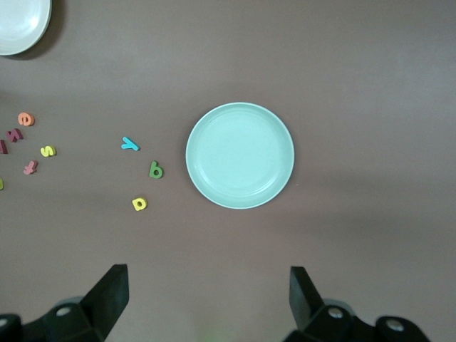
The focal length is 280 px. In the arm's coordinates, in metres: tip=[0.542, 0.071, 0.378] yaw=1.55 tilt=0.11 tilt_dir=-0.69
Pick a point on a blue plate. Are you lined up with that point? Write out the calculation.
Blue plate: at (239, 154)
Where the gripper would land: (235, 164)
Error right in the image ≈ 0.009 m
Error up in the image ≈ 0.018 m
Image right, in the arm's axes = (cos(yaw), sin(yaw)) = (cos(1.55), sin(1.55)) = (0.021, 1.000)
Image up, in the arm's axes = (-sin(yaw), cos(yaw)) = (-1.000, 0.021)
Move = error right · image right + error up · image up = 0.009 · (0.021, 1.000) + 0.018 · (-1.000, 0.021) = (-0.018, 0.009) m
Target = tip + move = (0.542, 0.071) + (-0.018, 0.009) = (0.524, 0.080) m
Distance to move = √((-0.018)² + 0.009²) = 0.02012 m
Lined up (within 0.02 m)? 0.02012 ≥ 0.02, so no
